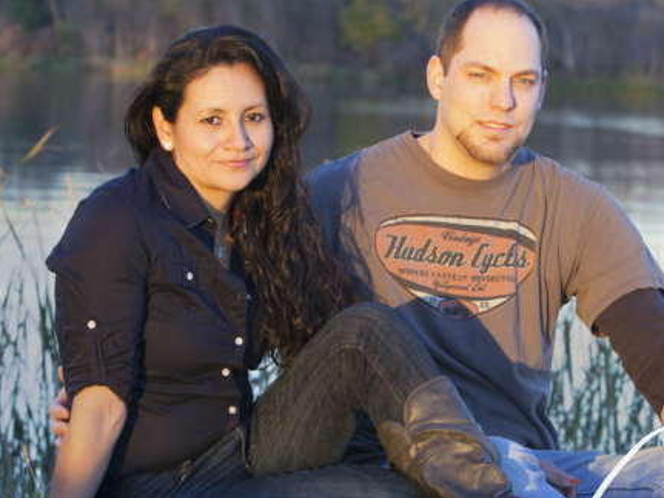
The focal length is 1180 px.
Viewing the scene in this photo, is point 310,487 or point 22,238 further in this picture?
point 22,238

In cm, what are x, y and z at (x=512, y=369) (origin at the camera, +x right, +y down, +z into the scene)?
(50, 33, 323)

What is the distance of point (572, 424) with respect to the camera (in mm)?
4755

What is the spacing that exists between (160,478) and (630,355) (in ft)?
4.03

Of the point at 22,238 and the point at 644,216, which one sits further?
the point at 644,216

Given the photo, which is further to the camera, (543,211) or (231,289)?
(543,211)

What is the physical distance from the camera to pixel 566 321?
531cm

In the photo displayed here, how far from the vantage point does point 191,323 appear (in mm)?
2738

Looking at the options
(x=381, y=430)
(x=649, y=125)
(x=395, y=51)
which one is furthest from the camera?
(x=395, y=51)

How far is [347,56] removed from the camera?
39.8m

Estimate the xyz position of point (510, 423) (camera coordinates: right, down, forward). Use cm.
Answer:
(49, 48, 322)

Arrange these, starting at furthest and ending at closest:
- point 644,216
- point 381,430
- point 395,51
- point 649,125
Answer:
point 395,51
point 649,125
point 644,216
point 381,430

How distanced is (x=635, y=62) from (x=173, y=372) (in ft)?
123

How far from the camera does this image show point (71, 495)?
255 centimetres

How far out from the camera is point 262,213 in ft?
9.56

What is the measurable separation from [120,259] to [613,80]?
37.1 m

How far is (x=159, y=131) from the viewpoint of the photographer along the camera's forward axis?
9.50 feet

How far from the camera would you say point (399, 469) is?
263cm

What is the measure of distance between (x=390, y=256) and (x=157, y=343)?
83cm

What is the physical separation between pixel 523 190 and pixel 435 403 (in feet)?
3.18

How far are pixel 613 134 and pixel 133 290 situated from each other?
66.3ft

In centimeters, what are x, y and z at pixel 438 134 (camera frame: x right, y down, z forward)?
(30, -33, 338)

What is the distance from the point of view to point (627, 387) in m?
5.53
